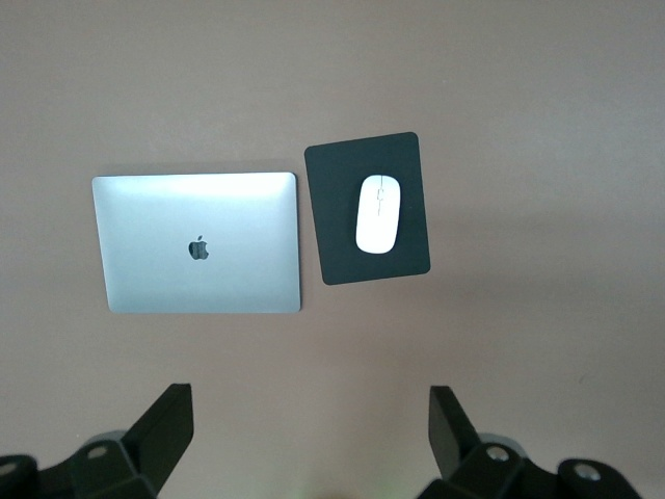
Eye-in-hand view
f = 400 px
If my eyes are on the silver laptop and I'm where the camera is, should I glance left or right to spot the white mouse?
right
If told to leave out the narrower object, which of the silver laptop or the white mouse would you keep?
the silver laptop
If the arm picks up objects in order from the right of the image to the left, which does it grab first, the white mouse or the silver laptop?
the white mouse
